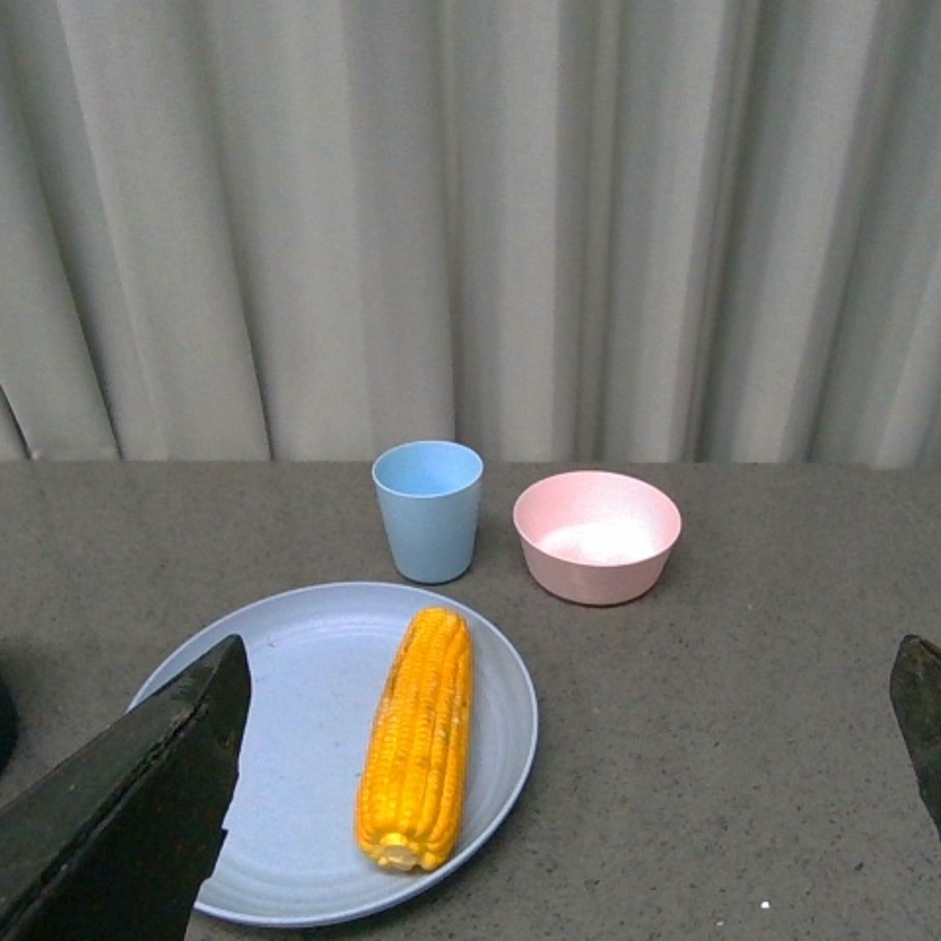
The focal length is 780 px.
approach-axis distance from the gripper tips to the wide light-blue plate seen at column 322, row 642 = 30.7 cm
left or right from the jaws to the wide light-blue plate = Left
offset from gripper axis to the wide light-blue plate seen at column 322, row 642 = 11.8 cm to the left, 27.2 cm down
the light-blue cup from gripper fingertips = 44.1 cm
